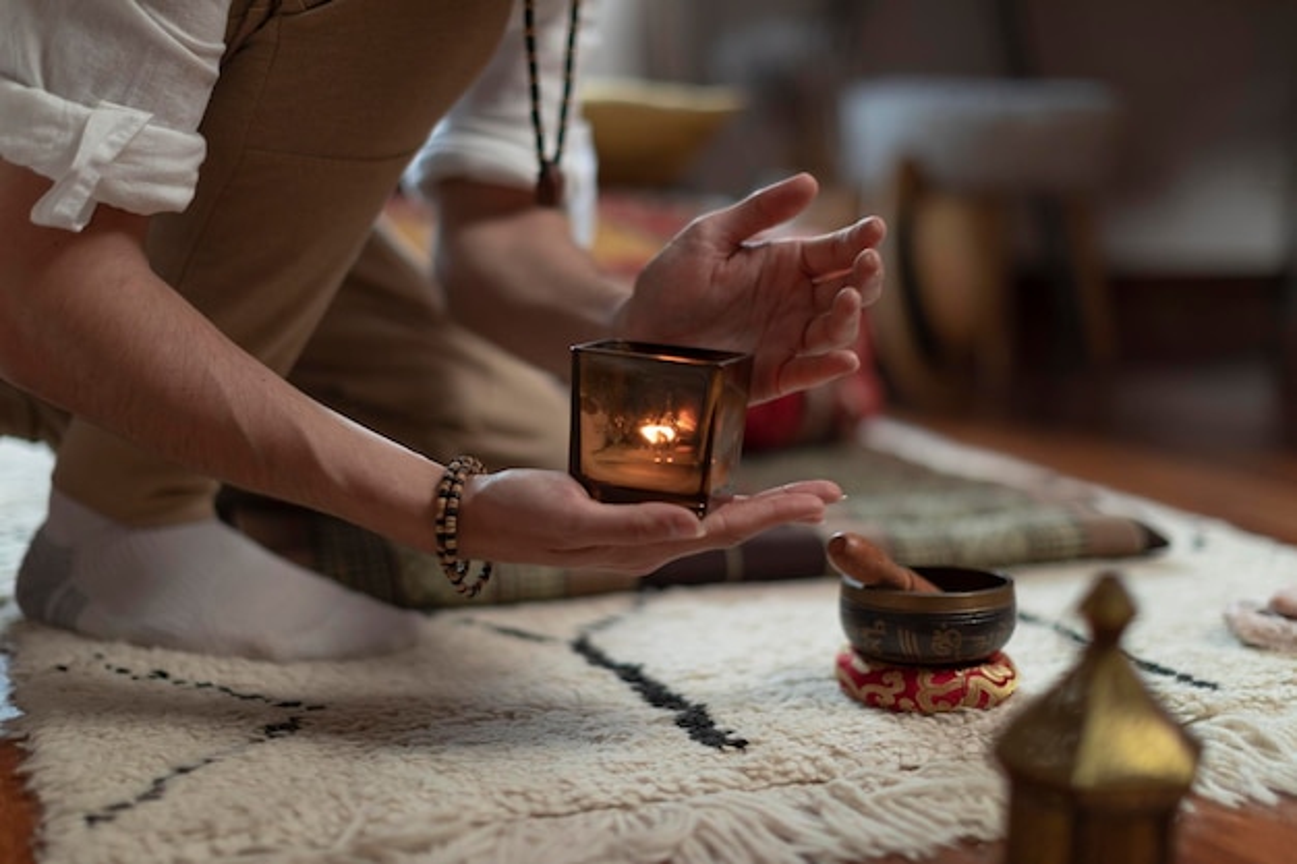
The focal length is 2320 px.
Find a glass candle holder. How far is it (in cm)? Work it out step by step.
Position in the image: (657, 421)
Opposite edges: (572, 417), (742, 425)
Span in the image = √((742 - 572)² + (425 - 417)²) = 170 px
True span ≈ 8.1 cm
Depth = focal length · true span / span in the image = 2320 · 8.1 / 170 = 110.5 cm
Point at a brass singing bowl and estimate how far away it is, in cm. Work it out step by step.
Position in the image: (931, 618)
Opposite edges: (842, 624), (1016, 612)
Span in the image = √((1016 - 842)² + (624 - 612)²) = 174 px
True span ≈ 8.9 cm
Depth = focal length · true span / span in the image = 2320 · 8.9 / 174 = 118.7 cm
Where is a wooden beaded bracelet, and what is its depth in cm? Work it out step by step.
Position in the image: (452, 527)
Opposite edges: (452, 461), (460, 593)
Span in the image = √((460 - 452)² + (593 - 461)²) = 132 px
True span ≈ 6.2 cm
Depth = focal length · true span / span in the image = 2320 · 6.2 / 132 = 109.0 cm
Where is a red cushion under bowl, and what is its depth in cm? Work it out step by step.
Position in the image: (927, 684)
Opposite edges: (838, 680), (1016, 686)
Span in the image = √((1016 - 838)² + (686 - 680)²) = 178 px
True span ≈ 9.2 cm
Depth = focal length · true span / span in the image = 2320 · 9.2 / 178 = 119.9 cm
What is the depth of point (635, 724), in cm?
118.1
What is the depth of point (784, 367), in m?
1.221
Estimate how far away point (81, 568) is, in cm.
132.6
